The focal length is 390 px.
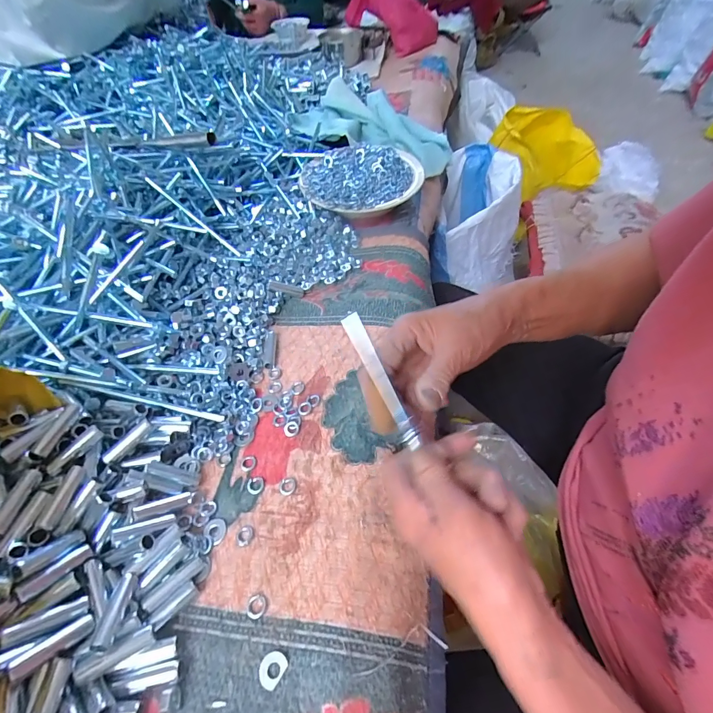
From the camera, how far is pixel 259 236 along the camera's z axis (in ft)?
1.587

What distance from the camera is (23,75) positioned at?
67.0 centimetres

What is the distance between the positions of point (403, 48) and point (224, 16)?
50.0 cm

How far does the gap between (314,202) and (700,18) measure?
2.212 m

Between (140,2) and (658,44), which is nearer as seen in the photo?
(140,2)

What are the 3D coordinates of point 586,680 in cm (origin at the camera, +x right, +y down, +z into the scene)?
(11.8, 16.7, 20.2)

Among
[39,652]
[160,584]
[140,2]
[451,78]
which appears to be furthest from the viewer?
[451,78]

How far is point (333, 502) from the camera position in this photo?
306 millimetres

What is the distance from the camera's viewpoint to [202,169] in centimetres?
49.9

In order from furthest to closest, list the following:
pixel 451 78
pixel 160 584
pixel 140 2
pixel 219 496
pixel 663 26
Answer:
pixel 663 26, pixel 451 78, pixel 140 2, pixel 219 496, pixel 160 584

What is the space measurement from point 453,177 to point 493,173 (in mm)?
87

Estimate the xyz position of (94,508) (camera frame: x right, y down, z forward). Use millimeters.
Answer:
(-191, 111, 285)

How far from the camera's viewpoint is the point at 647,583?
0.857 ft

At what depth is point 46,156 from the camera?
0.512m

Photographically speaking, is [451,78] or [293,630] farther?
[451,78]

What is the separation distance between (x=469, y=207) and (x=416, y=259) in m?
0.527

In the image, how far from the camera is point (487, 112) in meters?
1.174

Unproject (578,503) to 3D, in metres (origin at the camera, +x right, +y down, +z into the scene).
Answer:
(0.187, 0.124, 0.330)

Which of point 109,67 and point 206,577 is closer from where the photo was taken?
point 206,577

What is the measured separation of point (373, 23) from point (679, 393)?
1.160 m

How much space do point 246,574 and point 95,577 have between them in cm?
9.8

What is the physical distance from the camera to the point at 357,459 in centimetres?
32.5

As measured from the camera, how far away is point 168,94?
25.09 inches
